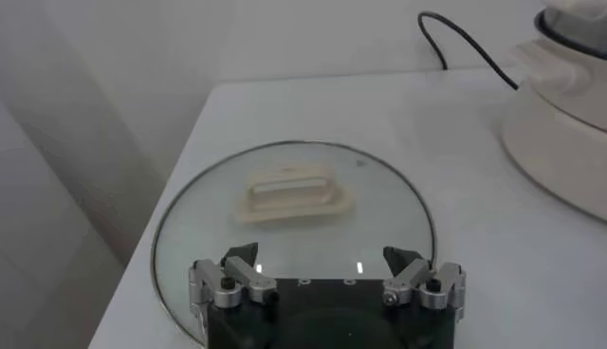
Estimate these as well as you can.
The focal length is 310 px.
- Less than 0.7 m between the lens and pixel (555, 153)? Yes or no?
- yes
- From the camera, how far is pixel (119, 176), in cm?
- about 75.1 cm
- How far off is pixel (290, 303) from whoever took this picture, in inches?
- about 6.0 in
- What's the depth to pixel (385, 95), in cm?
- about 54.5 cm
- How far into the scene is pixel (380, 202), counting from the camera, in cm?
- about 34.4 cm
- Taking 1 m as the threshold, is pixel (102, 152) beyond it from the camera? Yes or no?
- no
